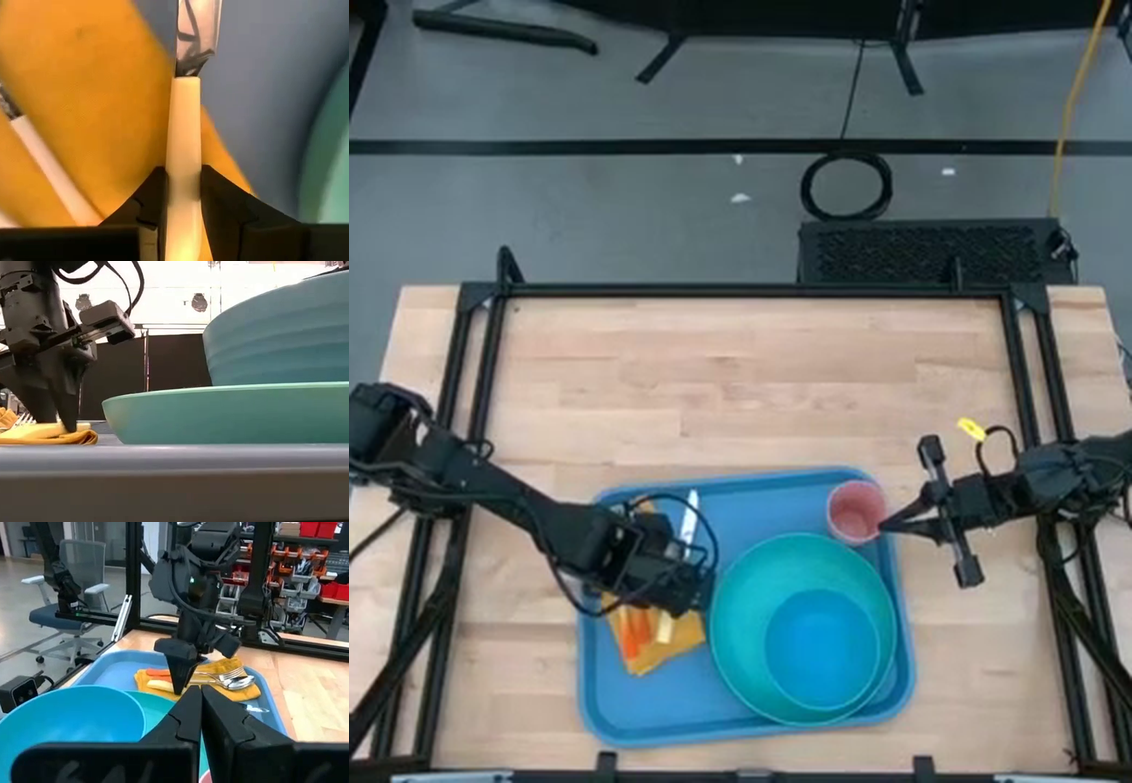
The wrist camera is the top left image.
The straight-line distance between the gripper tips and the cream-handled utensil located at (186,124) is 28 millimetres.
